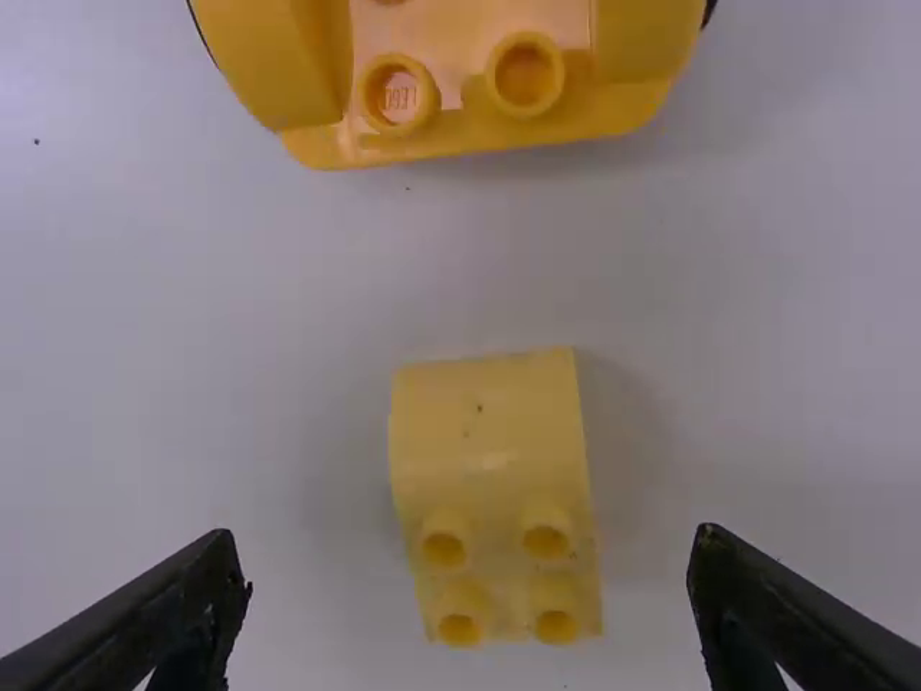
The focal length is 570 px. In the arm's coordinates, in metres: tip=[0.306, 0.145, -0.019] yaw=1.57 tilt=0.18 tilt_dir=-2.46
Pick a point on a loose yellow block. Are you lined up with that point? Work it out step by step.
Loose yellow block: at (491, 416)
Where the gripper would land: (466, 559)
Offset right in the image ~ 0.004 m
Offset up in the image ~ 0.028 m
Image right, in the arm's axes = (cos(yaw), sin(yaw)) = (cos(1.57), sin(1.57)) = (0.001, 1.000)
Image up, in the arm's axes = (-sin(yaw), cos(yaw)) = (-1.000, 0.001)
Move = offset right * image right + offset up * image up = 0.004 * (0.001, 1.000) + 0.028 * (-1.000, 0.001) = (-0.028, 0.004) m
New position = tip + move = (0.306, 0.145) + (-0.028, 0.004) = (0.278, 0.149) m
Length of the move = sqrt((-0.028)**2 + 0.004**2) = 0.028 m
Lined up (within 0.02 m)? 0.028 >= 0.02, so no
